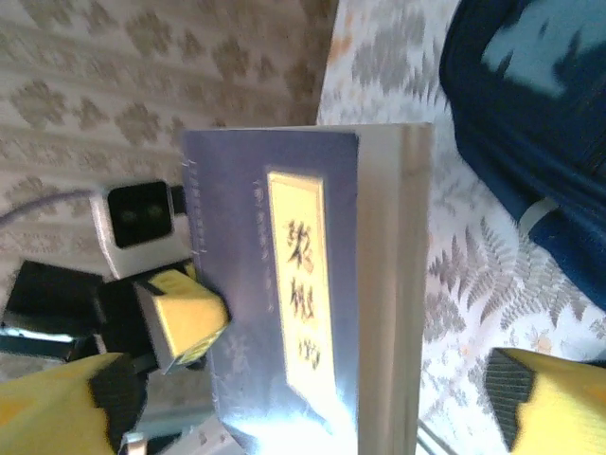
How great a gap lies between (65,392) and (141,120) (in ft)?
2.030

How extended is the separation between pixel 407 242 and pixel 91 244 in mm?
644

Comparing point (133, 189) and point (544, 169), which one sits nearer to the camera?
point (544, 169)

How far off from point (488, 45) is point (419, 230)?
7.84 inches

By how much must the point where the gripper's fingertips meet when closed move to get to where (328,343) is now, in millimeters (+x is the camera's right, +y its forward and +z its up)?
(6, 29, -3)

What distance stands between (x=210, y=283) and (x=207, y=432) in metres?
0.329

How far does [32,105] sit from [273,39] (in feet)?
1.318

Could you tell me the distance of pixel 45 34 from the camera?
0.525 metres

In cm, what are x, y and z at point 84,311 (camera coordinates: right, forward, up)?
(-16.9, 28.1, -6.4)

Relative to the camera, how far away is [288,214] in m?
0.125

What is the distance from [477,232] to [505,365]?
1.000 feet

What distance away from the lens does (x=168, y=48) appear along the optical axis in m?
0.599

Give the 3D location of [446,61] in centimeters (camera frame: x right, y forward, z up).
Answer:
(10.2, 26.7, 12.1)

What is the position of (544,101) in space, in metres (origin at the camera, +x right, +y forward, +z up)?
(0.135, 0.206, 0.071)

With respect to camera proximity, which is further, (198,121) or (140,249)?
(198,121)

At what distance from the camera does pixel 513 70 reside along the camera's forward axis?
0.224 meters

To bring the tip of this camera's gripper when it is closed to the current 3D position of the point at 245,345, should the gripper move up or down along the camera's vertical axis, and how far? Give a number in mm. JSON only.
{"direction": "down", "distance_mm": 22}

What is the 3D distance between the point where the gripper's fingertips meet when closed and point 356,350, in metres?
0.024

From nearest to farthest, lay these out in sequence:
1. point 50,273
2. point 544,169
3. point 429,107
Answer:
point 544,169, point 50,273, point 429,107

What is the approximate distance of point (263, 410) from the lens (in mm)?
181

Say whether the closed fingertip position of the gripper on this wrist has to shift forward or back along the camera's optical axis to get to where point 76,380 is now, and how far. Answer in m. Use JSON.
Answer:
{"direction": "back", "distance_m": 0.019}

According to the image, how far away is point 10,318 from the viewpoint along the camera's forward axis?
0.259 meters

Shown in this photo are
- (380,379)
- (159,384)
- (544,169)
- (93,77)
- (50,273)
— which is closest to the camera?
(380,379)

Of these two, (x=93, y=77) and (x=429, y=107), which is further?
(x=93, y=77)

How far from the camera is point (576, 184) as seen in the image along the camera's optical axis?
19.3cm

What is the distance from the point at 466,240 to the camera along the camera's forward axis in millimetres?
375

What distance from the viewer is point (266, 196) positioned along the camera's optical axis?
13.4 centimetres
